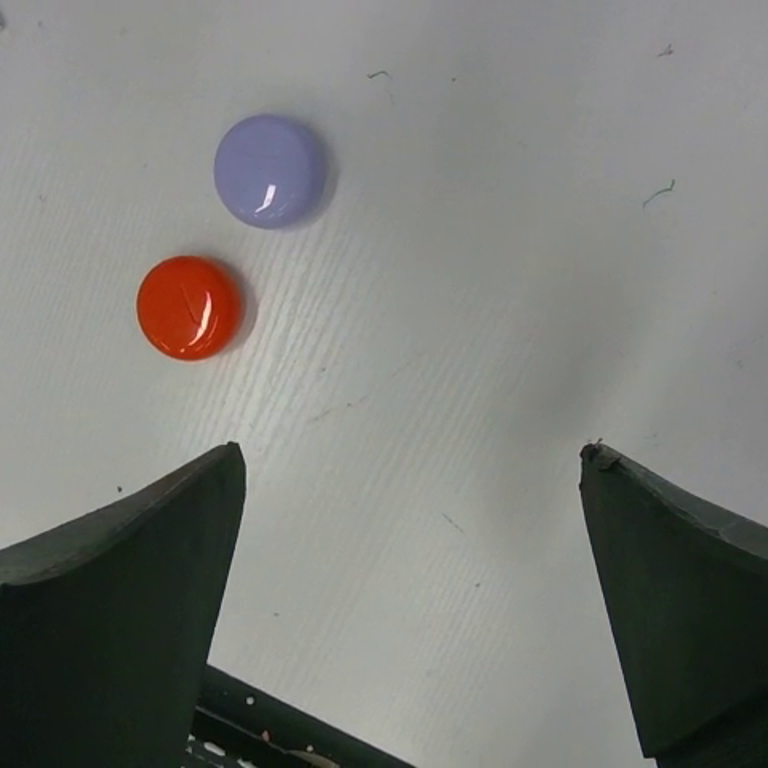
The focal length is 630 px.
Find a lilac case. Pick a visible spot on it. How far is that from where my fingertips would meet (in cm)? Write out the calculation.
Where the fingertips would meet: at (411, 456), depth: about 14.9 cm
Lilac case: at (272, 168), depth: about 27.8 cm
Ahead = object depth - fingertip depth = 27.8 - 14.9 = 12.9 cm
Right of the fingertips: about -6.3 cm
Down from the fingertips: about -11.4 cm
Total distance = sqrt(ahead^2 + right^2 + down^2) = sqrt(12.9^2 + (-6.3)^2 + (-11.4)^2) = 18.3 cm
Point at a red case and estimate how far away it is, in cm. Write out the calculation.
Pixel: (188, 308)
Opposite edges: (136, 308), (244, 308)
Size in pixels = 244 - 136 = 108 px
Real size: about 5.0 cm
Distance = focal length * real size / size in pixels = 630 * 5.0 / 108 = 29.2 cm
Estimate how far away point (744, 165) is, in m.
0.27
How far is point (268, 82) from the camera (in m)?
0.29
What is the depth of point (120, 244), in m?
0.30
